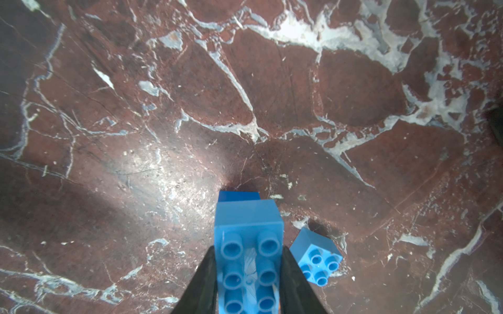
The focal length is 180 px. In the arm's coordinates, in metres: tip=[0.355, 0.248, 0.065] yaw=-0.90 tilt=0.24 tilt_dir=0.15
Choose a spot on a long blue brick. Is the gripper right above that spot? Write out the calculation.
Long blue brick: pixel (245, 214)
Going straight down, the gripper lands at: (248, 255)
Error right in the image ≈ -0.002 m
Error up in the image ≈ 0.026 m
Image right, in the arm's axes = (cos(yaw), sin(yaw)) = (cos(-0.90), sin(-0.90)) = (0.622, -0.783)
Image up, in the arm's axes = (-sin(yaw), cos(yaw)) = (0.783, 0.622)
Move = error right × image right + error up × image up = -0.002 × (0.622, -0.783) + 0.026 × (0.783, 0.622) = (0.019, 0.018) m
Target = tip + move = (0.355, 0.248) + (0.019, 0.018) = (0.374, 0.266) m
Length of the move = √(0.019² + 0.018²) = 0.026 m
Lined up (within 0.02 m)? 0.026 ≥ 0.02, so no
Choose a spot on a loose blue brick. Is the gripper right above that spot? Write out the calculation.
Loose blue brick: pixel (312, 244)
Going straight down, the gripper lands at: (248, 255)
Error right in the image ≈ 0.056 m
Error up in the image ≈ -0.026 m (as if seen from straight overhead; perspective puts the point's pixel above the landing spot)
Image right, in the arm's axes = (cos(yaw), sin(yaw)) = (cos(-0.90), sin(-0.90)) = (0.622, -0.783)
Image up, in the arm's axes = (-sin(yaw), cos(yaw)) = (0.783, 0.622)
Move = error right × image right + error up × image up = 0.056 × (0.622, -0.783) + (-0.026) × (0.783, 0.622) = (0.014, -0.060) m
Target = tip + move = (0.355, 0.248) + (0.014, -0.060) = (0.369, 0.188) m
Length of the move = √(0.014² + (-0.060)²) = 0.062 m
Lined up (within 0.02 m)? 0.062 ≥ 0.02, so no
